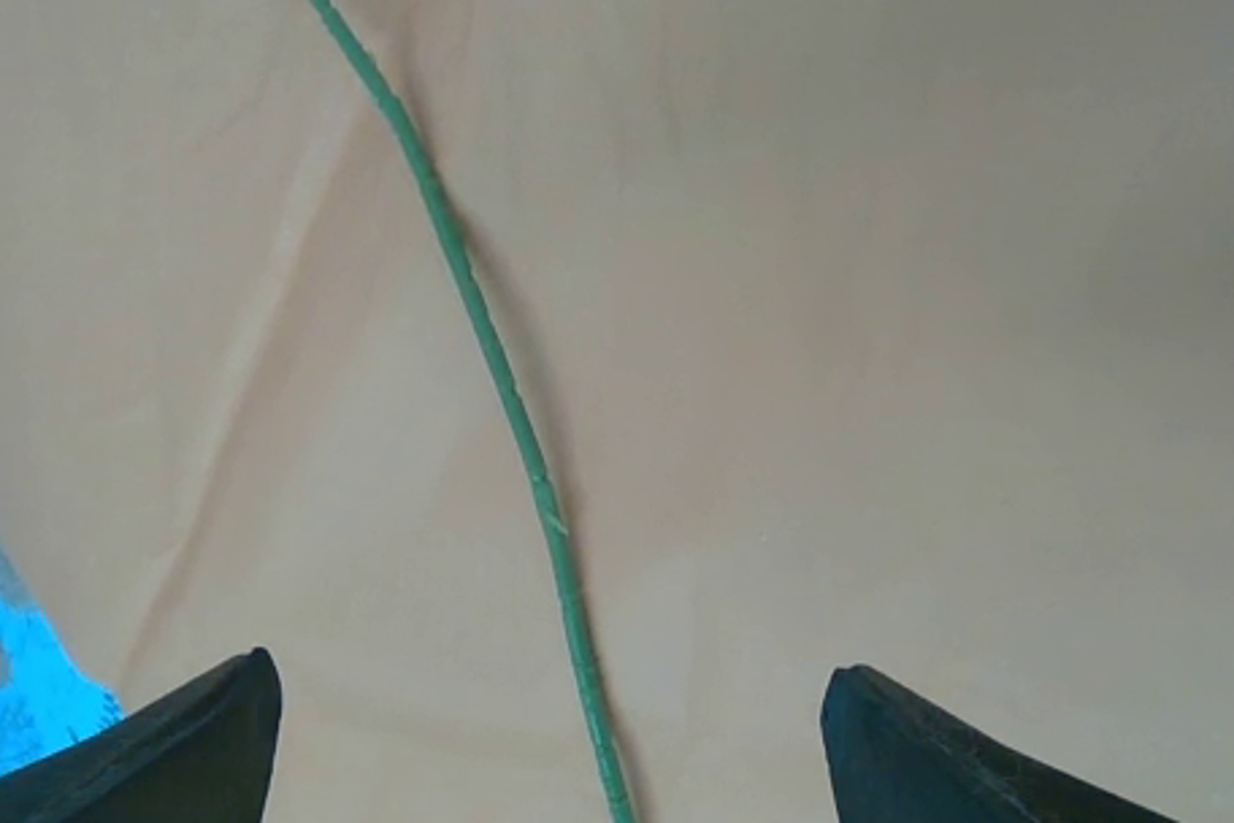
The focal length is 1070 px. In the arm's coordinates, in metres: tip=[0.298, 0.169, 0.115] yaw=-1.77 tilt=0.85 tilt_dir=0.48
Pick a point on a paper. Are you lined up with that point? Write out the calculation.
Paper: pixel (953, 280)
Going straight down, the gripper lands at: (829, 545)
Error right in the image: about 0.022 m
Error up in the image: about 0.056 m
Image right, in the arm's axes = (cos(yaw), sin(yaw)) = (cos(-1.77), sin(-1.77)) = (-0.198, -0.980)
Image up, in the arm's axes = (-sin(yaw), cos(yaw)) = (0.980, -0.198)
Move = error right * image right + error up * image up = 0.022 * (-0.198, -0.980) + 0.056 * (0.980, -0.198) = (0.051, -0.033) m
Target = tip + move = (0.298, 0.169) + (0.051, -0.033) = (0.349, 0.136) m
Length of the move = sqrt(0.051^2 + (-0.033)^2) = 0.061 m
Lined up (within 0.02 m)? 0.061 >= 0.02, so no
